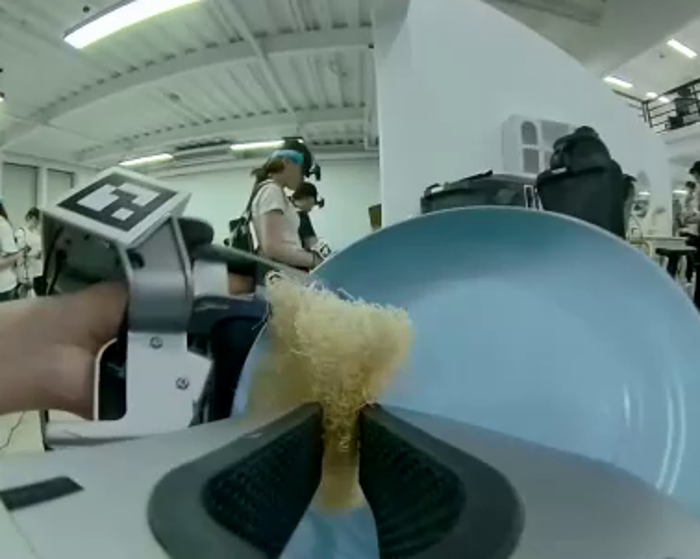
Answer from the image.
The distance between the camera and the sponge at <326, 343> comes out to eleven centimetres.
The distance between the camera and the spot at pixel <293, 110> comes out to three hundred forty-one centimetres.
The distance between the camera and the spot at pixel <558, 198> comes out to one hundred four centimetres.
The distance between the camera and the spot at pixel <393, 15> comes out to one hundred forty-seven centimetres.
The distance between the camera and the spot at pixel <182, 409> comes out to ten centimetres.
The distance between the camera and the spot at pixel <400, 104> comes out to one hundred sixty-three centimetres.
